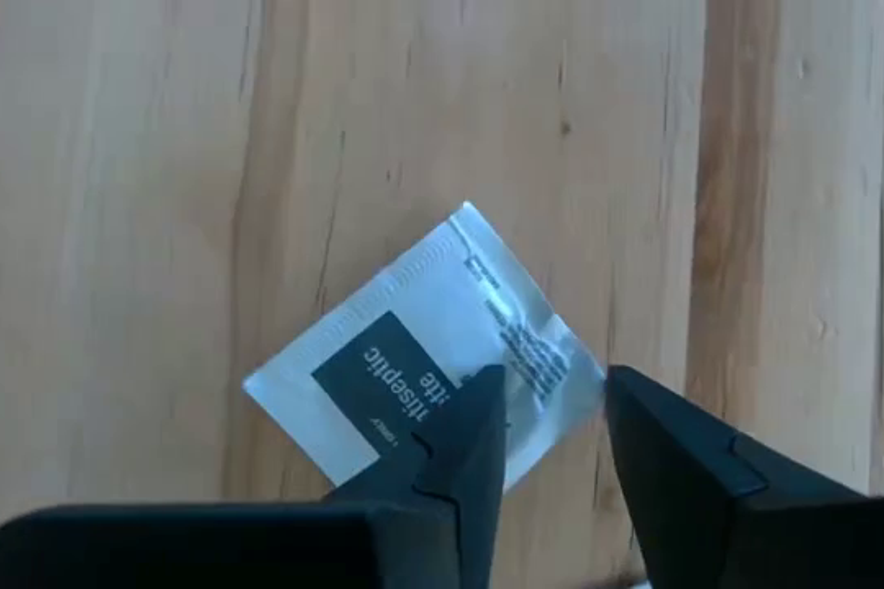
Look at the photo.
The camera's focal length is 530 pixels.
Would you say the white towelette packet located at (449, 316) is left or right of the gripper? left
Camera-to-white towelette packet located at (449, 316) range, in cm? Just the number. 10.0
